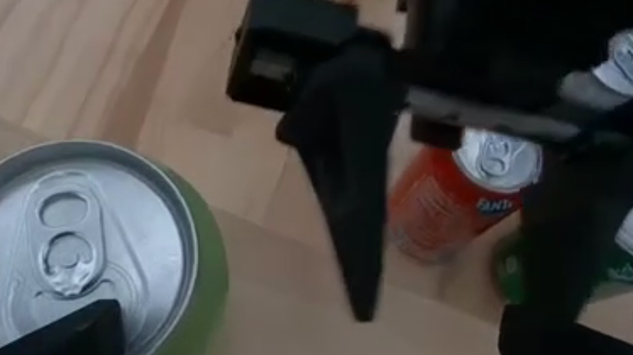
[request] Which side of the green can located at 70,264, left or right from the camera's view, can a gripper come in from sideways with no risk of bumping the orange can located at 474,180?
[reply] Left
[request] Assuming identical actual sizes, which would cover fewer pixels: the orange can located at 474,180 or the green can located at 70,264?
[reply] The orange can
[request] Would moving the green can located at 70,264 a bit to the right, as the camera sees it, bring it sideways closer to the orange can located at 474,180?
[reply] Yes
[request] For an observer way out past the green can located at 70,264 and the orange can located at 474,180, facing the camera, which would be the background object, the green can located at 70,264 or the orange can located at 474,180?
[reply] The green can
